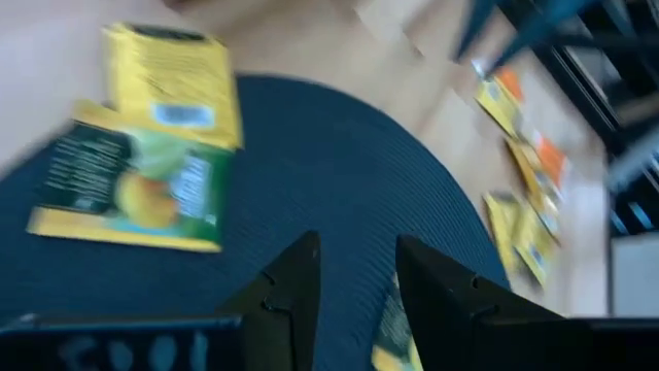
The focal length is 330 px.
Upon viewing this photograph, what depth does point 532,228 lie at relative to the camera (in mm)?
358

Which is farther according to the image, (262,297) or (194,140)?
(194,140)

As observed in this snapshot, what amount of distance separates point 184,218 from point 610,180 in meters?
0.643

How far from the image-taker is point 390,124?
0.957 ft

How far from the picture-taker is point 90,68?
0.178 metres

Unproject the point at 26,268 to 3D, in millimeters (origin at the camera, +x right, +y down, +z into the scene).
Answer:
(-128, 33, 138)

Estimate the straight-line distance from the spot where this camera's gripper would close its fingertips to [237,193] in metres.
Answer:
0.111

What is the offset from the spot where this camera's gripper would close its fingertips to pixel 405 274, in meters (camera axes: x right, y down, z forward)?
(0.011, 0.006, -0.013)

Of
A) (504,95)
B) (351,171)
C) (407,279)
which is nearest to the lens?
(407,279)

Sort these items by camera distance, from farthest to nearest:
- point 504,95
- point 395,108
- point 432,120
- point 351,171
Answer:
1. point 504,95
2. point 432,120
3. point 395,108
4. point 351,171

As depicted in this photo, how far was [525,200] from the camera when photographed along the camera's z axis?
376 millimetres

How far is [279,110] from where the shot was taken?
0.765ft

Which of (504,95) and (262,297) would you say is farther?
(504,95)

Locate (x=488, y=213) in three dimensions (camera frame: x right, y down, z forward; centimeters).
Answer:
(15.5, 2.5, 33.0)

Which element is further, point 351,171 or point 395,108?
point 395,108

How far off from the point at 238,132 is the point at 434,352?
173mm

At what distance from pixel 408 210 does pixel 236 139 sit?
0.144 meters

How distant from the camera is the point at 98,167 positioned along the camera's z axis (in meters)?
0.158

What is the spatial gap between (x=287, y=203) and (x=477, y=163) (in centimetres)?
23.1

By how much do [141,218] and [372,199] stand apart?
0.153m

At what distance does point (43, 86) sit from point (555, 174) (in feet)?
1.678

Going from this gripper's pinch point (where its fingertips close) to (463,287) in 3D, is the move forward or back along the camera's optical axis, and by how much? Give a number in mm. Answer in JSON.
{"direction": "back", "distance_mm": 40}

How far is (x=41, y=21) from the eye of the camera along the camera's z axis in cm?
17.3

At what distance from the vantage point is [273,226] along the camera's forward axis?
0.203 meters

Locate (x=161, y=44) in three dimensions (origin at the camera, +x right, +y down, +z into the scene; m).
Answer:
(-0.100, -0.084, 0.193)

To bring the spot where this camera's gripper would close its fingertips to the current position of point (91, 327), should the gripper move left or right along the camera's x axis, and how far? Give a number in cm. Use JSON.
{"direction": "left", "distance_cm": 3.6}

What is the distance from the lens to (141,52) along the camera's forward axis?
186 millimetres
